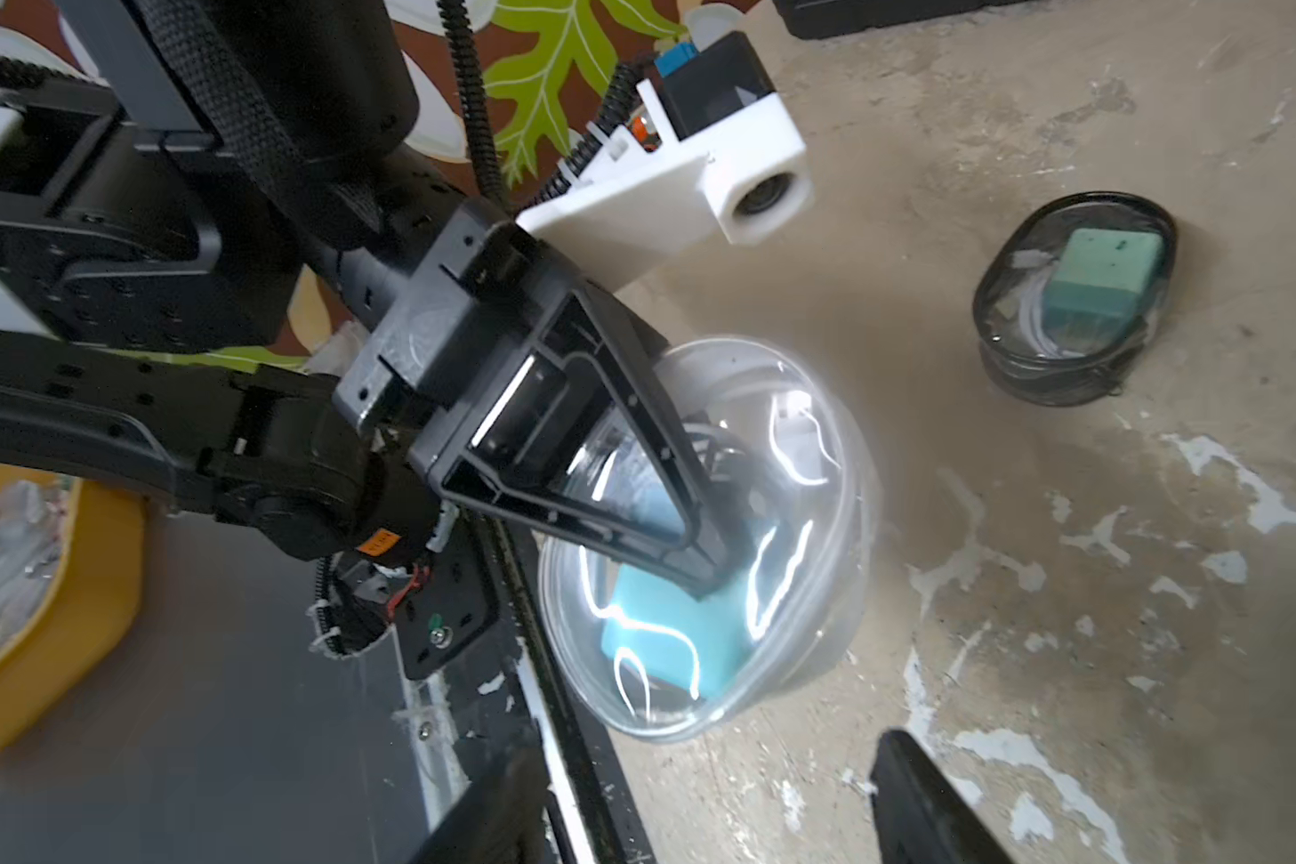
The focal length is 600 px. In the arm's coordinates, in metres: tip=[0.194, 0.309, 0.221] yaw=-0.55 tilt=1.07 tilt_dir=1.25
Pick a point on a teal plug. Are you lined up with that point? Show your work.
Teal plug: pixel (688, 641)
Spot straight below the gripper: (893, 807)
Offset right in the image ≈ -0.025 m
Offset up in the image ≈ 0.031 m
Image right, in the arm's axes = (cos(yaw), sin(yaw)) = (cos(-0.55), sin(-0.55)) = (0.853, -0.523)
Image up, in the arm's axes = (-sin(yaw), cos(yaw)) = (0.523, 0.853)
Move = offset right × image right + offset up × image up = -0.025 × (0.853, -0.523) + 0.031 × (0.523, 0.853) = (-0.005, 0.040) m
Goal = tip + move = (0.194, 0.309) + (-0.005, 0.040) = (0.189, 0.349) m
Distance to move = √((-0.005)² + 0.040²) = 0.040 m
Lined up (within 0.02 m)? 0.040 ≥ 0.02, so no
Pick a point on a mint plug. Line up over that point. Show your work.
Mint plug: pixel (1074, 299)
Spot straight below the gripper: (893, 807)
Offset right in the image ≈ 0.126 m
Offset up in the image ≈ 0.203 m
Image right, in the arm's axes = (cos(yaw), sin(yaw)) = (cos(-0.55), sin(-0.55)) = (0.853, -0.523)
Image up, in the arm's axes = (-sin(yaw), cos(yaw)) = (0.523, 0.853)
Move = offset right × image right + offset up × image up = 0.126 × (0.853, -0.523) + 0.203 × (0.523, 0.853) = (0.214, 0.107) m
Goal = tip + move = (0.194, 0.309) + (0.214, 0.107) = (0.408, 0.416) m
Distance to move = √(0.214² + 0.107²) = 0.239 m
Lined up before the move (within 0.02 m)? 0.239 ≥ 0.02, so no
